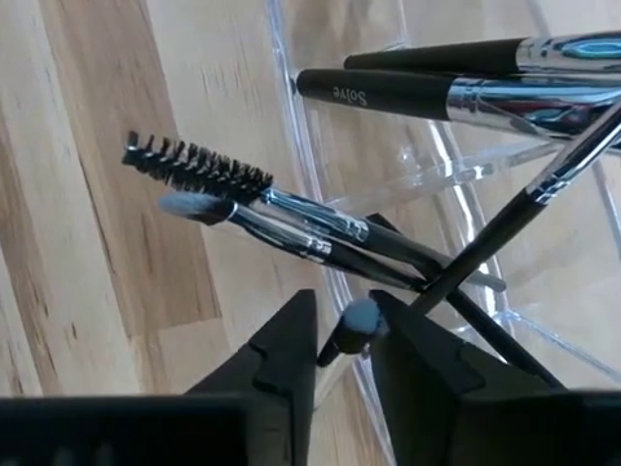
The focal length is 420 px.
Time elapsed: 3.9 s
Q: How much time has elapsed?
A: 3.9 s
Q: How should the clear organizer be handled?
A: Gently, without knocking or squeezing it hard.
Q: Estimate the distance between the camera and pixel [368, 396]. Measure in cm. Number only.
A: 18.4
Q: Estimate how far from the lens pixel [352, 88] is. Measure in cm. Number only.
A: 13.8
Q: camera to pixel [567, 313] distance pls
Measure in cm. Number only.
A: 18.0
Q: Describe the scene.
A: Several dark-handled brushes with shiny metal collars lie in and across a clear plastic organizer on a light wood surface. A black gripper reaches in from the bottom, with its fingers around the tip of one brush.
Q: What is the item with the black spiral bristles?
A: A spoolie, or mascara-style brush.
Q: pixel [34, 256] or the thin dark brush at [361, 319] nearer to camera
A: thin dark brush at [361, 319]
